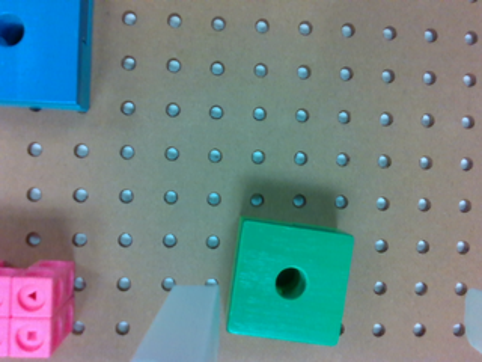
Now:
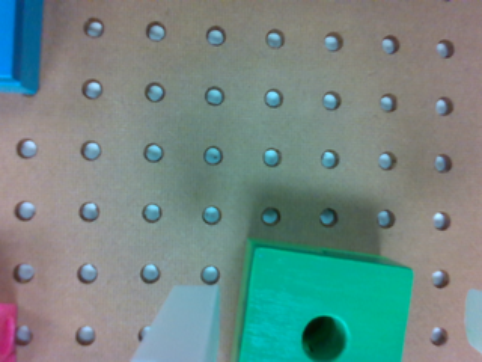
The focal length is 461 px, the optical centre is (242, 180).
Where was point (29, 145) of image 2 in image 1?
[82, 148]
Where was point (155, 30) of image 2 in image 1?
[173, 64]
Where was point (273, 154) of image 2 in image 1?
[259, 154]
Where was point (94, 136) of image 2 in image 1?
[129, 142]
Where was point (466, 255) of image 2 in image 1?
[401, 229]
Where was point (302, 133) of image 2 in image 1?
[280, 139]
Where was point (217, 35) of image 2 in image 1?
[218, 67]
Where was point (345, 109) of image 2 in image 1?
[312, 121]
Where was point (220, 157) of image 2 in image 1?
[220, 157]
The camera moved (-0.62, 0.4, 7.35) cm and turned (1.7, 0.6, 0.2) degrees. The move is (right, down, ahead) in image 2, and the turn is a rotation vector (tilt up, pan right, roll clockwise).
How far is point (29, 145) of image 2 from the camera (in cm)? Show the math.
Same point in image 1: (82, 148)
Lens distortion: small
With the camera's turn undone = (82, 148) rotated by (-1.7, -0.6, -0.2) degrees = (77, 162)
Parallax in x = 77 - 29 = 48 px
Pixels from centre = 77 - 242 = -165 px
Depth = (focal length × move right - pixels from centre × move ahead) / parallax = (461 × (-0.62) - (-165) × 7.35) / 48 = (-285.82 - (-1212.75)) / 48 = 926.93 / 48 = 19.3 cm
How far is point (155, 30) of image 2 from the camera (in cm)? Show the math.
Same point in image 1: (173, 64)
Lens distortion: small
With the camera's turn undone = (173, 64) rotated by (-1.7, -0.6, -0.2) degrees = (168, 79)
Parallax in y = 79 - 30 = 49 px
Pixels from centre = 79 - 180 = -101 px
Depth = (focal length × move down - pixels from centre × move ahead) / parallax = (461 × 0.4 - (-101) × 7.35) / 49 = (184.4 - (-742.35)) / 49 = 926.75 / 49 = 18.9 cm
